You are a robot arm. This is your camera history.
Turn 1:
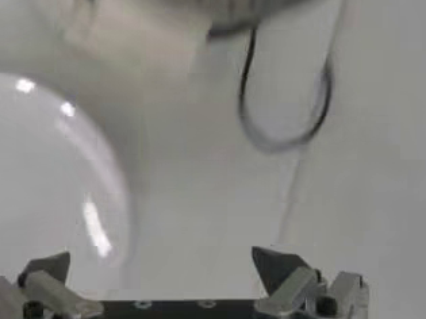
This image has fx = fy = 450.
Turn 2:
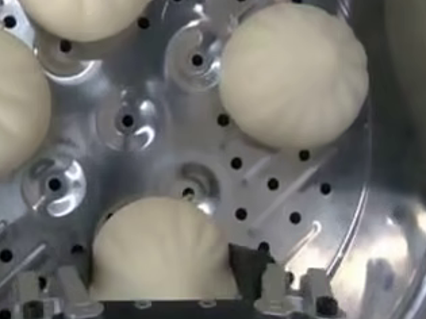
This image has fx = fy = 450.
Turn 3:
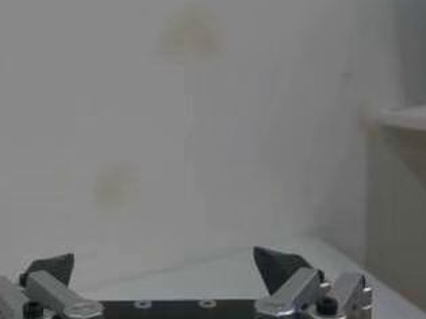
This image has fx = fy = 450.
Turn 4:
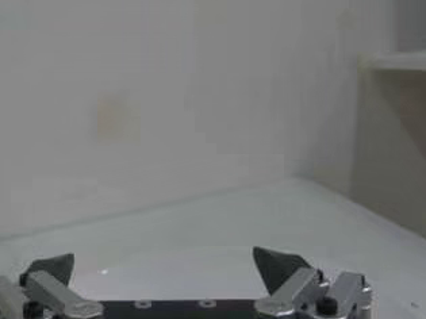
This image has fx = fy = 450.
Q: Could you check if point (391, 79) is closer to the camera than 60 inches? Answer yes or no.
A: yes
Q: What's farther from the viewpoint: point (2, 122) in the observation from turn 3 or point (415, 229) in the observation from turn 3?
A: point (415, 229) in the observation from turn 3
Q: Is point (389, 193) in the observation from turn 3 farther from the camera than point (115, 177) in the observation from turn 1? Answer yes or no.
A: yes
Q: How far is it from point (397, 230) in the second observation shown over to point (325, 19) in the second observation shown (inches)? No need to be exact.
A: 4
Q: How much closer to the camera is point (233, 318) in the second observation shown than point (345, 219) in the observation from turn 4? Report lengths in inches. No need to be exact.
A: 15
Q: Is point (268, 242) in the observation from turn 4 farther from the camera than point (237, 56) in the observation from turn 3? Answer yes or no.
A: no
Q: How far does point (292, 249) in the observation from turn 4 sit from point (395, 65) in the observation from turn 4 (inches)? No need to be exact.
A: 13
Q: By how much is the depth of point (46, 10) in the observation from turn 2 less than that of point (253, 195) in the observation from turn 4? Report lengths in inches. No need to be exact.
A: 17
